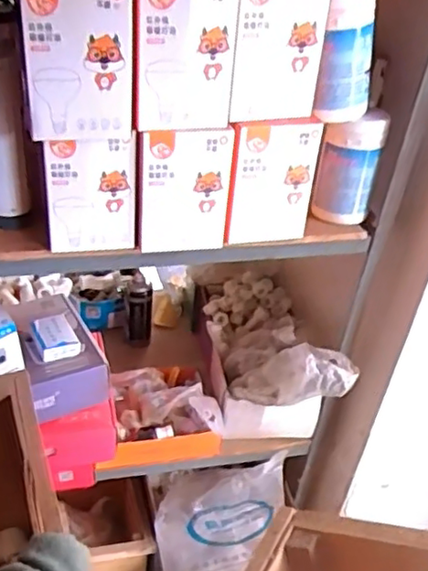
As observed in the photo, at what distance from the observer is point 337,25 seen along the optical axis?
865 millimetres

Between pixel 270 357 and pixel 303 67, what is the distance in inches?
21.97

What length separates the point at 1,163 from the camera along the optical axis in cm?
89.3

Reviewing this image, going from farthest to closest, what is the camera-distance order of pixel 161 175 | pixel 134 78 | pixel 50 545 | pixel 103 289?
pixel 103 289 > pixel 161 175 > pixel 134 78 > pixel 50 545

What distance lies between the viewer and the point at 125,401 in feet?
4.10

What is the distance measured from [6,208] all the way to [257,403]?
0.57 m

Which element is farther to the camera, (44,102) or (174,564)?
(174,564)

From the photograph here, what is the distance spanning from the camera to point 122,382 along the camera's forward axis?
1.28 metres

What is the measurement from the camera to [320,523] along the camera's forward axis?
507 mm

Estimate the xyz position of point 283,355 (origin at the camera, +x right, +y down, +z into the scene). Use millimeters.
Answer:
(128, 133, 1179)

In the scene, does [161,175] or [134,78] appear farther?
[161,175]

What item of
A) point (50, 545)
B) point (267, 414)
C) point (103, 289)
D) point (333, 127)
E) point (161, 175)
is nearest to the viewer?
point (50, 545)

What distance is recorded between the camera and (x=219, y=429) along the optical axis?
118.3 cm

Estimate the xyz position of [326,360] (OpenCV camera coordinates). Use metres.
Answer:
(0.195, 0.135, 1.109)

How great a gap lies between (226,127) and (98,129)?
171 mm

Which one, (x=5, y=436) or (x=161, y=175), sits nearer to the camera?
(x=5, y=436)

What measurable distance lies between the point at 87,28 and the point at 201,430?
29.14 inches

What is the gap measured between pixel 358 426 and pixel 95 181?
2.529ft

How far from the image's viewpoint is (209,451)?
47.48 inches

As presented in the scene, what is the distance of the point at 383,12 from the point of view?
44.05 inches

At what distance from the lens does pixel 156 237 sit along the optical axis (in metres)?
0.90

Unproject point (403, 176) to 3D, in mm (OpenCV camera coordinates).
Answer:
(290, -164, 1025)

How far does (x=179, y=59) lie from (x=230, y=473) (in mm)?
818
